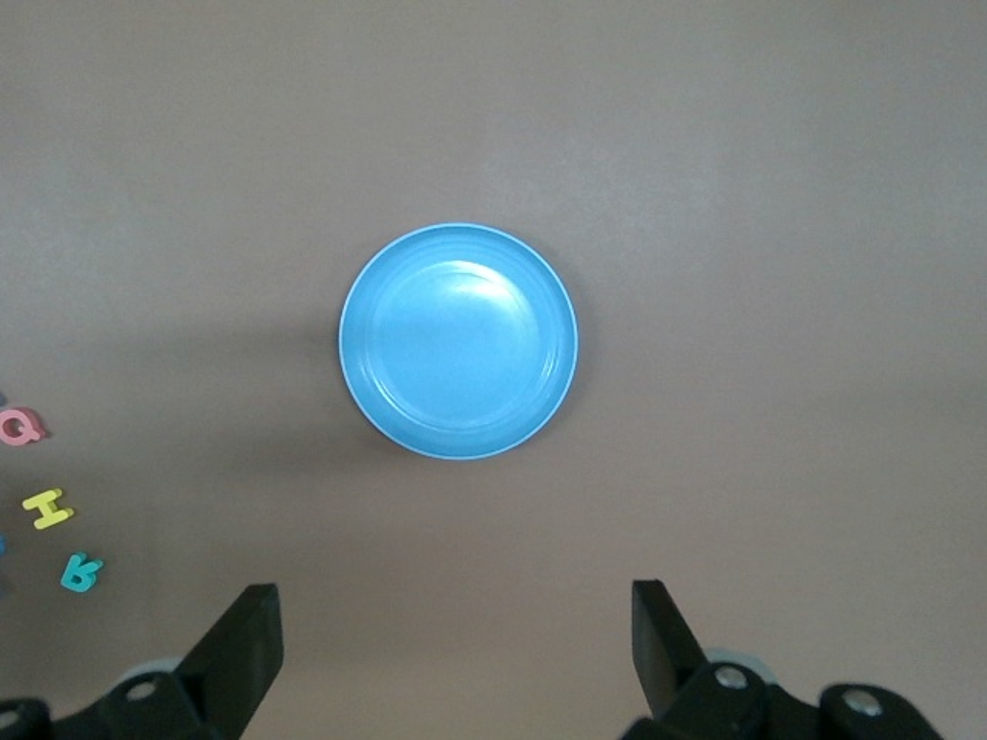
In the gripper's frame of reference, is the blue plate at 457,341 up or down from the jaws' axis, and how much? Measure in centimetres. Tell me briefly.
Move the gripper 4.6 cm up.

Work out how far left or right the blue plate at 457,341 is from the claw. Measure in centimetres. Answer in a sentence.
The arm's lateral step to align the jaws with the blue plate at 457,341 is 2.0 cm to the left.

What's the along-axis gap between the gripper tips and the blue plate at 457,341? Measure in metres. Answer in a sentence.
The axial distance from the jaws to the blue plate at 457,341 is 0.356 m.

